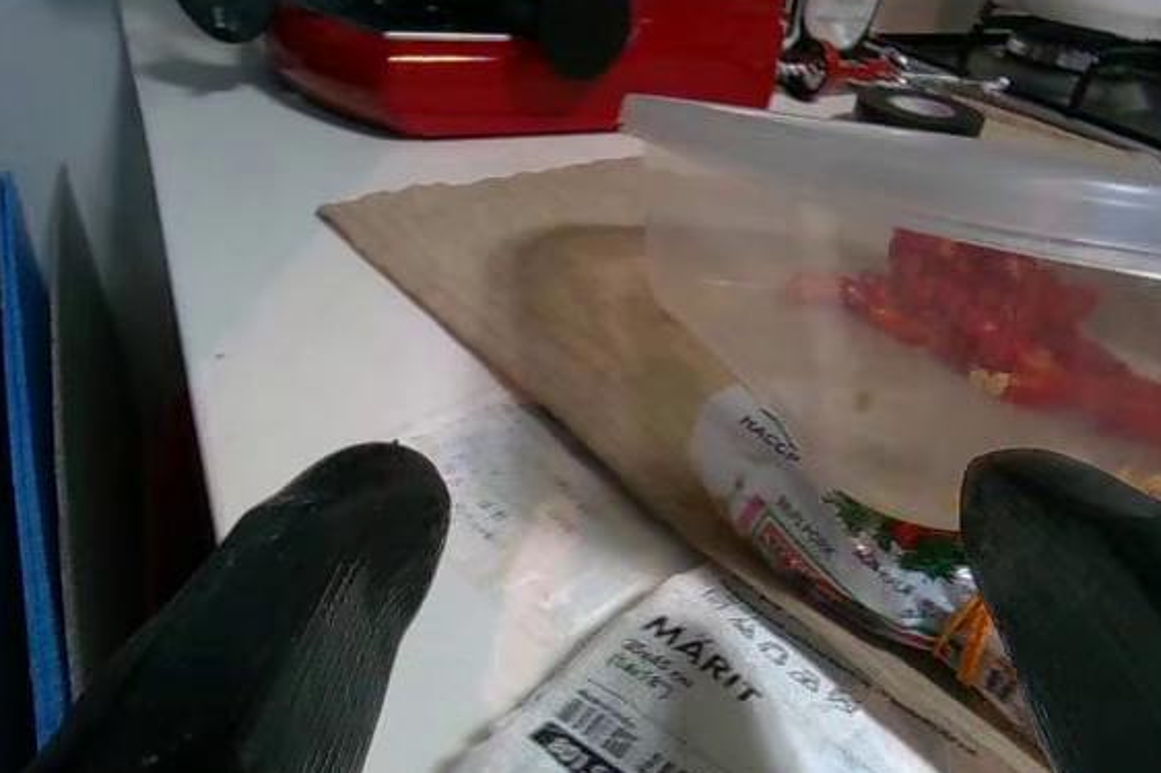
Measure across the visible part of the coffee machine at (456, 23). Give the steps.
Actual size ~ 28.4 cm
Opposite edges: (198, 23), (780, 23)
Size in pixels = 780 - 198 = 582 px
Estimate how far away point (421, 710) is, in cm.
14.4
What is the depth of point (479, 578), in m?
0.17
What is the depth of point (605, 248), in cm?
31.1
